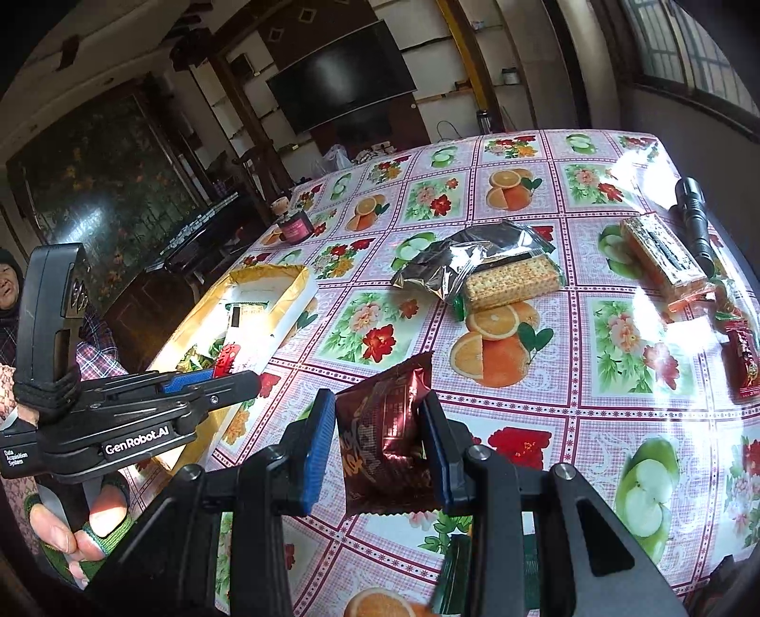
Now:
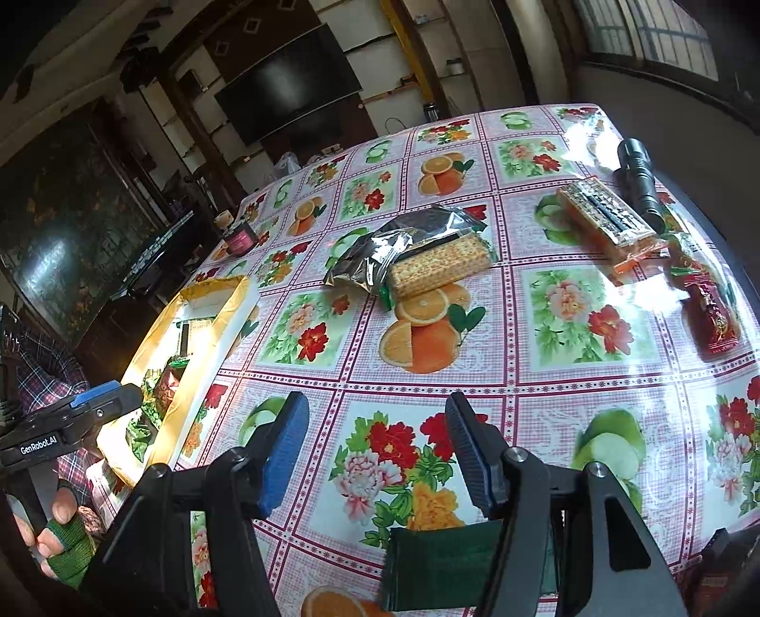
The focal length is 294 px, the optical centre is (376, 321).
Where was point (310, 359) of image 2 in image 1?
[376, 359]
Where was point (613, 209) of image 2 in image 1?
[671, 248]
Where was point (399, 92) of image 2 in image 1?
[453, 96]
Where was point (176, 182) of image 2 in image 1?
[222, 162]
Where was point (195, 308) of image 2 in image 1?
[245, 291]
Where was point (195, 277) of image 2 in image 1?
[243, 260]
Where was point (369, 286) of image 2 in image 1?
[444, 294]
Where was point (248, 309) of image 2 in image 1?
[305, 300]
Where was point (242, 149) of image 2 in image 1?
[291, 136]
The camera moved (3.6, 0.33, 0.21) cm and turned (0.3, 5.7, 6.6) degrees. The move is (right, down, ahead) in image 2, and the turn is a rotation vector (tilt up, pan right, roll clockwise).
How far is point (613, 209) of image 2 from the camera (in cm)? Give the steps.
Same point in image 1: (671, 248)
Lens distortion: too large to triangulate
Estimated depth ≈ 18.7 cm
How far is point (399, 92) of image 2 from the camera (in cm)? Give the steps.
Same point in image 1: (453, 96)
Lens distortion: too large to triangulate
Estimated depth ≈ 174.3 cm
